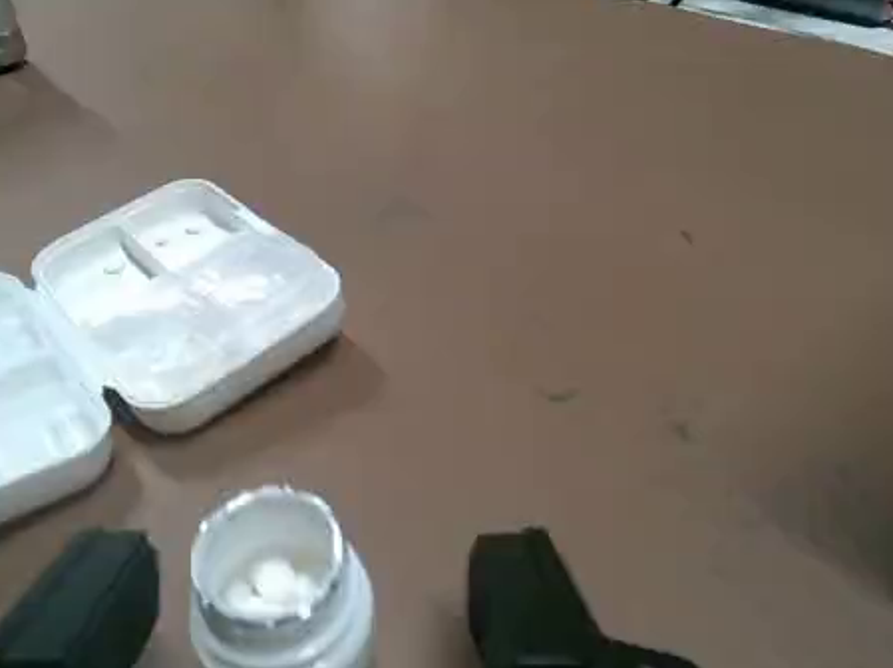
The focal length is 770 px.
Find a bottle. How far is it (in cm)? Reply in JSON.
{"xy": [281, 587], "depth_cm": 13.1}
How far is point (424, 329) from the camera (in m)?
0.257
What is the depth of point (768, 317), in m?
0.249
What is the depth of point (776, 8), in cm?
51.1
